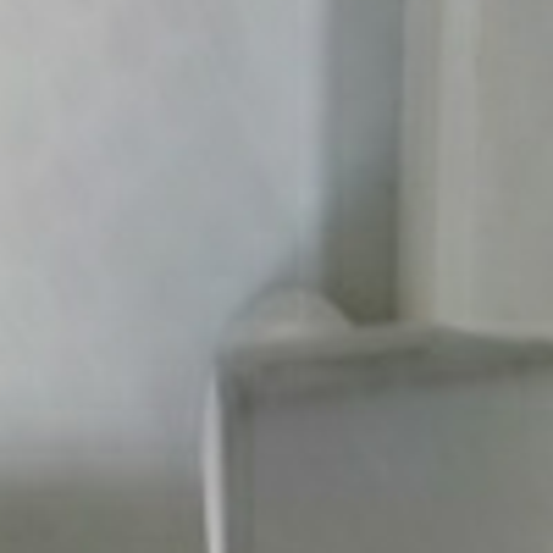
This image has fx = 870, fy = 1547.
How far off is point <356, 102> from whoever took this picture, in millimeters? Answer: 162 millimeters.
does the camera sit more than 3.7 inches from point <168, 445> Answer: Yes.
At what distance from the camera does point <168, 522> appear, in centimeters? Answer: 16.3 centimeters.
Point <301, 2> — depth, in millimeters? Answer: 160 millimeters.
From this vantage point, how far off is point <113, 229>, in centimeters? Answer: 15.9 centimeters.
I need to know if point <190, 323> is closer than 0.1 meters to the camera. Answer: No.
